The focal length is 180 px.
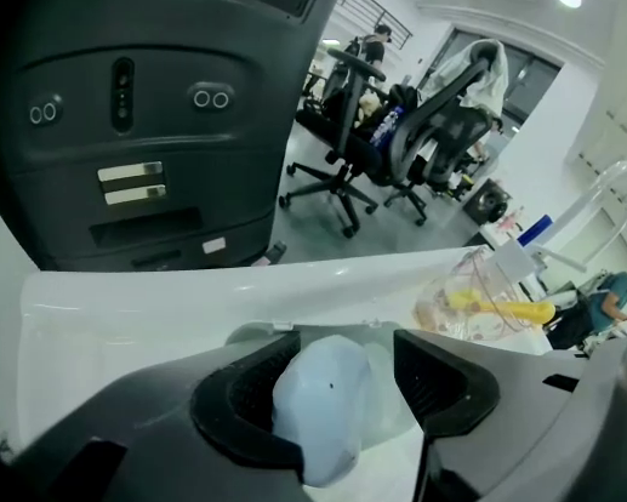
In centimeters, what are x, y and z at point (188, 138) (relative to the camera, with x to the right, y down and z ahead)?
(-17.9, -15.1, 21.4)

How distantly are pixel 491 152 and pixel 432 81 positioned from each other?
14.096ft

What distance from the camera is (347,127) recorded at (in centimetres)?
62.5

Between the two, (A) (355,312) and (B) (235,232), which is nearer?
(A) (355,312)

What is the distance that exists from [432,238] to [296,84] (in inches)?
63.10

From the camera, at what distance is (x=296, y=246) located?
0.847 meters

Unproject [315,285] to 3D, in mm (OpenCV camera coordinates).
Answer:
(1, 24, 126)

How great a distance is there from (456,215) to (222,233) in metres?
2.986

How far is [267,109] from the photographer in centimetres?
24.8

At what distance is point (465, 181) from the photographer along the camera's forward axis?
2911mm

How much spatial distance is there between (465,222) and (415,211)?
56.18 inches

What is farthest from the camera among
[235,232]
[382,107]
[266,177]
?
[382,107]

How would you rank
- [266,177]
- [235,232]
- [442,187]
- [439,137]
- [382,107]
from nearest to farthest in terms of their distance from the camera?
[266,177] < [235,232] < [382,107] < [439,137] < [442,187]

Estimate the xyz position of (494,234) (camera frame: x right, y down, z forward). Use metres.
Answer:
(0.861, -0.072, 0.634)

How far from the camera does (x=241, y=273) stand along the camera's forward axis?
110mm

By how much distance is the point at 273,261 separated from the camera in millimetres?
630

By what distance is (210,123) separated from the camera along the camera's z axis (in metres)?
0.214

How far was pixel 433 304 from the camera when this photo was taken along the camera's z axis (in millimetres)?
155

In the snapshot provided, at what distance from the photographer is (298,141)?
1549mm

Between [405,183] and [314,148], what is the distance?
908 mm

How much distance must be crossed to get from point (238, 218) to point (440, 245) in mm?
1644

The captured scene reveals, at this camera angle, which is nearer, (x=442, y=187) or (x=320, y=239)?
(x=320, y=239)

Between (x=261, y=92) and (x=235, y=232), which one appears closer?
(x=261, y=92)
